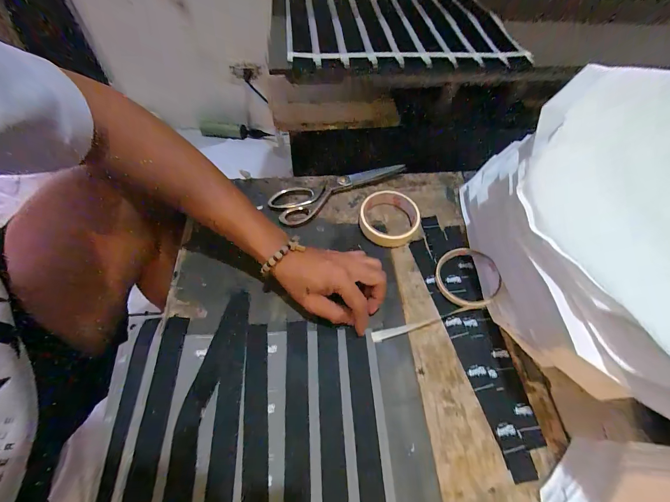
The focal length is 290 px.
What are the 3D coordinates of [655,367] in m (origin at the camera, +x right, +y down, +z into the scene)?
(0.248, 0.090, 0.222)

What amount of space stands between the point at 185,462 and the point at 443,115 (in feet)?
1.928

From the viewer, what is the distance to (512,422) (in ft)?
1.055

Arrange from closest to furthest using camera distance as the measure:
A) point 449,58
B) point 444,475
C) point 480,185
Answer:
1. point 444,475
2. point 449,58
3. point 480,185

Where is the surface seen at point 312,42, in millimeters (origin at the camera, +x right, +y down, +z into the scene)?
(-35, -331, 456)

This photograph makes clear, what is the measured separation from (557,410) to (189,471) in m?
0.408

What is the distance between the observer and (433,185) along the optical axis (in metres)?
0.497

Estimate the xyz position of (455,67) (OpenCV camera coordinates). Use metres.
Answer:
(0.171, -0.262, 0.409)

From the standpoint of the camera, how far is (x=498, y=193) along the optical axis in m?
0.420

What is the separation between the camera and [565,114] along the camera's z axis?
0.990 feet

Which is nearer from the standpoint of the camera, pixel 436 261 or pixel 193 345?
pixel 193 345

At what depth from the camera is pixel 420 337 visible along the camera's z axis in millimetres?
366

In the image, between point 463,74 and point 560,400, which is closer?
point 560,400

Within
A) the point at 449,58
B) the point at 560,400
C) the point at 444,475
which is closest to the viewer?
the point at 444,475

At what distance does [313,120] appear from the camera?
0.508 m

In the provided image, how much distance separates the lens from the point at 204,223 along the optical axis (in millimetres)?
326

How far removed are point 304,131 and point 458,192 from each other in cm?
30.0

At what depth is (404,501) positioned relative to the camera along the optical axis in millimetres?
282

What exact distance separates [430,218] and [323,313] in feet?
0.802

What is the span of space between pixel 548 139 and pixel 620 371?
8.96 inches

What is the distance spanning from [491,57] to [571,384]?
438mm

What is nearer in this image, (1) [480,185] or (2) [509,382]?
(2) [509,382]

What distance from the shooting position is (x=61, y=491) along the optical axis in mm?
400
